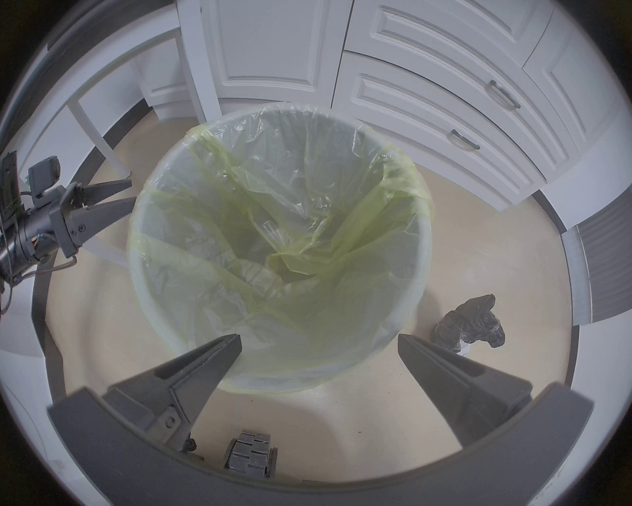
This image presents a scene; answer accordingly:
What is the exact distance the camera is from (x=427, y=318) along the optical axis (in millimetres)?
334

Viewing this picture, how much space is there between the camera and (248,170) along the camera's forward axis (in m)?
0.181

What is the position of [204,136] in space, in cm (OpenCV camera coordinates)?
(-10.7, -11.1, 12.4)

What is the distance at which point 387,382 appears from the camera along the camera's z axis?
0.926 feet

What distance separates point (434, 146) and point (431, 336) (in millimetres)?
534

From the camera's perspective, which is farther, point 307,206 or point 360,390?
point 360,390

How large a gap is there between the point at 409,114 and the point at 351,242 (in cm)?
44.4

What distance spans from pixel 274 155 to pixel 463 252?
543mm

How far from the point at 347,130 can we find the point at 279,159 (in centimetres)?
8.5

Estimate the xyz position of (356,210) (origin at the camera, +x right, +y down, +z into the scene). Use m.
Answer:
(0.045, -0.049, 0.187)

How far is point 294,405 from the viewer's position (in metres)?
0.253

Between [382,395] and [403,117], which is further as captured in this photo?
[403,117]

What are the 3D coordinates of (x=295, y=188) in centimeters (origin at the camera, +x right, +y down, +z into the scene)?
(-2.8, -8.5, 21.5)

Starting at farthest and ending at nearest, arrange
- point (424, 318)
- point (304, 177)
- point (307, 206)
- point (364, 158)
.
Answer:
point (424, 318)
point (307, 206)
point (304, 177)
point (364, 158)

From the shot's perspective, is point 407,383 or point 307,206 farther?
point 407,383

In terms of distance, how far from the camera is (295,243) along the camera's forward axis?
0.892 ft

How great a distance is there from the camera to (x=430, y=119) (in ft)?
1.104

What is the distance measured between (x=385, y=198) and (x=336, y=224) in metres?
0.095

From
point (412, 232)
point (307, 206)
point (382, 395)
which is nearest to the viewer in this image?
point (412, 232)

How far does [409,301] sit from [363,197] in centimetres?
11.9

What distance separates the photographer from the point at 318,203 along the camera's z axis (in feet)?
0.742

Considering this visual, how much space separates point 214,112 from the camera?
182 mm

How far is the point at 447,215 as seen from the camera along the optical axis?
442mm
